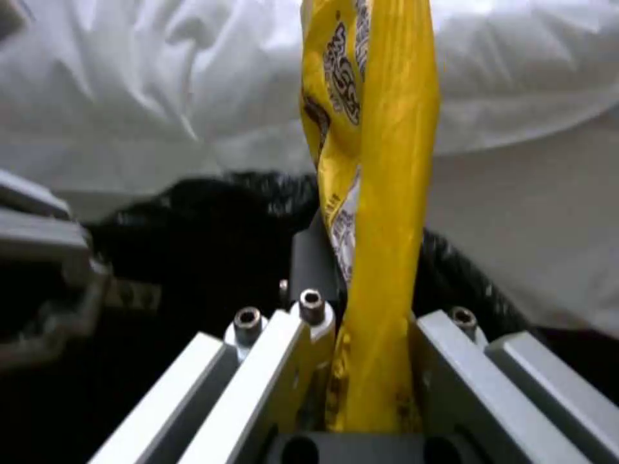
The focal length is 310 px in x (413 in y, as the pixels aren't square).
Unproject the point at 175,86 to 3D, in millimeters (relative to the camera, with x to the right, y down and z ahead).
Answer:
(-112, -92, 261)

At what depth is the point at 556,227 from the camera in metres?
0.33

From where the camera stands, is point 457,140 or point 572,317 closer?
point 457,140

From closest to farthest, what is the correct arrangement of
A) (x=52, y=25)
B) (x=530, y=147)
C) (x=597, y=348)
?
(x=52, y=25), (x=530, y=147), (x=597, y=348)

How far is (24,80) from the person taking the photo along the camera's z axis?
9.68 inches

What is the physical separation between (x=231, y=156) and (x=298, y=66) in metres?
0.08

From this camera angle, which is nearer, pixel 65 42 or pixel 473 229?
pixel 65 42

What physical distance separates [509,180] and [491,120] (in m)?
0.06

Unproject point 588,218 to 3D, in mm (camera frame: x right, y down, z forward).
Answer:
(298, -11, 330)

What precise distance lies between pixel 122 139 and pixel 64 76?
53 mm

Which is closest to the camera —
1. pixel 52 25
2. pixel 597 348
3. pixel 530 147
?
pixel 52 25

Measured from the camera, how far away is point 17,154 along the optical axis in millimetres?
259

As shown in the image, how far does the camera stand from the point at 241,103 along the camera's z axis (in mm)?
268

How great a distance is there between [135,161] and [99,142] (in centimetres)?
3.0

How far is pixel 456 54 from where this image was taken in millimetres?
270

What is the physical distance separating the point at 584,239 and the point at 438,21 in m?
0.24

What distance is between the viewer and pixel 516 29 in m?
0.28

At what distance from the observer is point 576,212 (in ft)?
1.07

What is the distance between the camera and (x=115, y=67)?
0.25m

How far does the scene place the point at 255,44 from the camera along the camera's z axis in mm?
266

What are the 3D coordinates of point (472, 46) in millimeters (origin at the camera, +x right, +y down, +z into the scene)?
(143, -123, 272)

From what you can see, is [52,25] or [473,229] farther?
[473,229]
